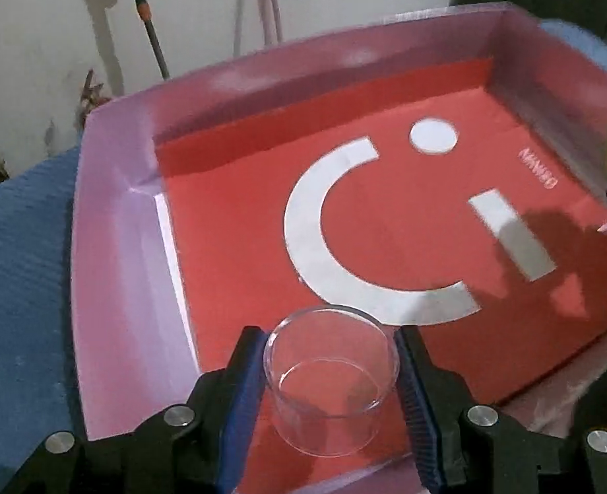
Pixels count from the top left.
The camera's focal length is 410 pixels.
sensor-to-pixel (x=479, y=191) distance = 23.1 cm
sensor-to-pixel (x=379, y=36) distance = 24.1 cm
sensor-to-pixel (x=150, y=445) distance = 6.7 cm
